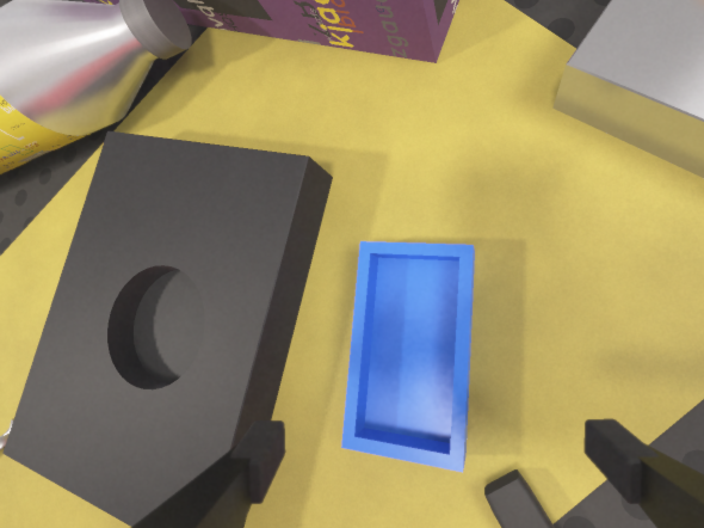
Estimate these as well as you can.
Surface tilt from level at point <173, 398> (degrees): 0 degrees
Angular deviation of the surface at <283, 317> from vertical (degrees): 0 degrees
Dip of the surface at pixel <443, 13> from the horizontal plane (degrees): 90 degrees
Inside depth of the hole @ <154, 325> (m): 0.013 m
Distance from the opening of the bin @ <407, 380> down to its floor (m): 0.012 m
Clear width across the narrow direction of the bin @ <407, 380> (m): 0.035 m
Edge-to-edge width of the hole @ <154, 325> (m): 0.053 m
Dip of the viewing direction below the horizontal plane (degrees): 68 degrees
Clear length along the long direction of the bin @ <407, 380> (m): 0.069 m
